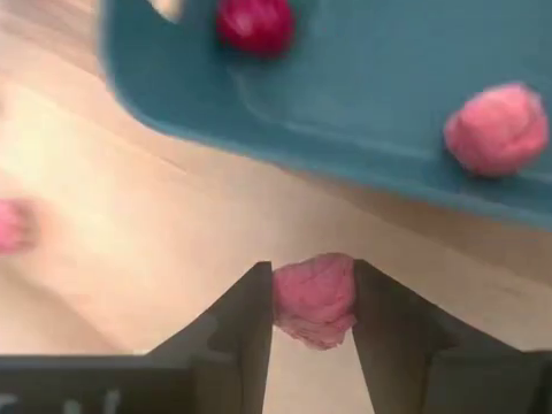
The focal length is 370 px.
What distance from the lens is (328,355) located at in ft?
0.477

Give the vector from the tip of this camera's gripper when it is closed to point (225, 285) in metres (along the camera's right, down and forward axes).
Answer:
(-0.033, 0.015, 0.053)

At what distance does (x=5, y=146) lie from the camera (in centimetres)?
21.2

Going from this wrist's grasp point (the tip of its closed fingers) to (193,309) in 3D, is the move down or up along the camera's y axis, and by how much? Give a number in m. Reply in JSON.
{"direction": "down", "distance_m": 0.027}

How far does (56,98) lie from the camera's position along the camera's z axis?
19.7 centimetres

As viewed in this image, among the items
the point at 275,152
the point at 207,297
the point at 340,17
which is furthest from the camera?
the point at 207,297

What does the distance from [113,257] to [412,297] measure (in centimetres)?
15.2

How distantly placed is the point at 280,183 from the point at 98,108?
105mm

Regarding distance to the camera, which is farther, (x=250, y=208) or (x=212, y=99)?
(x=250, y=208)

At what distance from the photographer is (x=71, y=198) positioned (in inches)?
7.64

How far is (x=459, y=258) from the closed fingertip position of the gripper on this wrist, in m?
0.056

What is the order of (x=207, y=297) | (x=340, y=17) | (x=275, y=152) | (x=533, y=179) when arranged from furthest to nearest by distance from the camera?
(x=207, y=297), (x=340, y=17), (x=533, y=179), (x=275, y=152)

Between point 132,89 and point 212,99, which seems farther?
point 212,99

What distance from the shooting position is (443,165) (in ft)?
0.414

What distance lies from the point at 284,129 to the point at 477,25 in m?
0.074

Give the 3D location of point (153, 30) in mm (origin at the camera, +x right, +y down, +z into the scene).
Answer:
(-37, -53, 112)

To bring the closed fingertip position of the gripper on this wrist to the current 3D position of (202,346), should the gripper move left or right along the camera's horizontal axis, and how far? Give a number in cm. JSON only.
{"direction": "left", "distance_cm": 2.3}

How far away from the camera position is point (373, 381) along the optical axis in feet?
0.273

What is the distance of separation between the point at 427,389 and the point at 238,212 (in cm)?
11.0

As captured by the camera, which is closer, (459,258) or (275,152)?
(275,152)

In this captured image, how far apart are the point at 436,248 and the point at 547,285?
0.035 meters

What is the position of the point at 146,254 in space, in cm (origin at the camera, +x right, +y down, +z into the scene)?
(-6.1, 2.3, 17.7)

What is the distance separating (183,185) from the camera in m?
0.169

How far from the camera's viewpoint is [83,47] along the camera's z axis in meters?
0.190

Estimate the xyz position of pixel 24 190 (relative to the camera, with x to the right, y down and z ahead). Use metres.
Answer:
(-0.140, -0.009, 0.207)

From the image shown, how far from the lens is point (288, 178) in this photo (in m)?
0.151

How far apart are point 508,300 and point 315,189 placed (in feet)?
0.252
